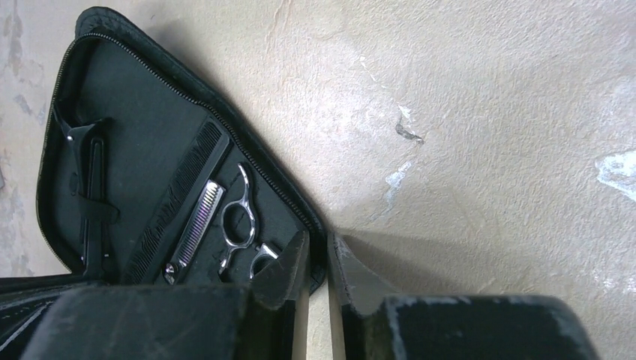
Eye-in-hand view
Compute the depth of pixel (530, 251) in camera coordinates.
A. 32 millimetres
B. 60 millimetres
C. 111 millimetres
C. 111 millimetres
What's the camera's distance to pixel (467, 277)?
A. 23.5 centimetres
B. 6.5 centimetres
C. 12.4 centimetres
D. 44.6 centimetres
C. 12.4 centimetres
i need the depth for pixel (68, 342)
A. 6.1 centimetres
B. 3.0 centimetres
B. 3.0 centimetres
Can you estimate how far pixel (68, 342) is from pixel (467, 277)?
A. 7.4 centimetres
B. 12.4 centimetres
B. 12.4 centimetres
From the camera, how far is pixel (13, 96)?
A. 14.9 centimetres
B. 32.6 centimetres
B. 32.6 centimetres
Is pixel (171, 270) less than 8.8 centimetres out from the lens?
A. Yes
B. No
B. No
